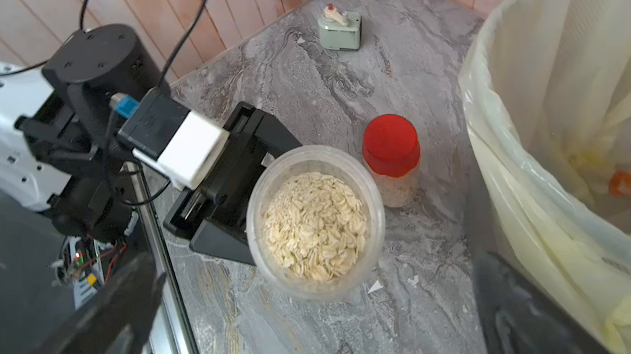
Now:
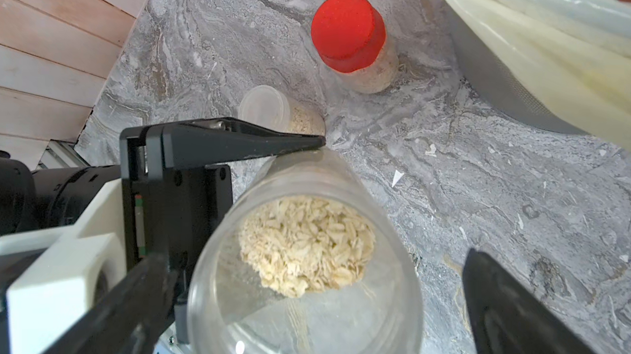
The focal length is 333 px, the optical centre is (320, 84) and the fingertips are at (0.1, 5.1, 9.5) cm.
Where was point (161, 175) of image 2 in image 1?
[249, 137]
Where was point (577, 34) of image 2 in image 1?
[541, 207]
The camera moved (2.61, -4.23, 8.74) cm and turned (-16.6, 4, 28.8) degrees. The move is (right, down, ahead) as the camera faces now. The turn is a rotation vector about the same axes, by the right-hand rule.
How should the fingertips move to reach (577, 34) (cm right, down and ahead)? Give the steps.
Same point in image 1: (541, 207)
Lens distortion: small
With the camera's turn undone = (541, 207) rotated by (16.6, -4, -28.8) degrees = (513, 0)
Shift in x = 513 - 577 = -64 px
Pixels from centre = 513 - 320 = 193 px
Depth = (focal length · move right - pixels from centre · move ahead) / shift = (333 · 2.61 - 193 · 8.74) / (-64) = (869.13 - 1686.82) / (-64) = -817.69 / (-64) = 12.8 cm
Right of the camera ≈ 10.0 cm
Down from the camera ≈ -1.8 cm
Offset = (right, down, depth) - fingertips = (10.0, -1.8, 12.8) - (0.1, 5.1, 9.5) = (9.9, -6.9, 3.3) cm
Between the fingers? no
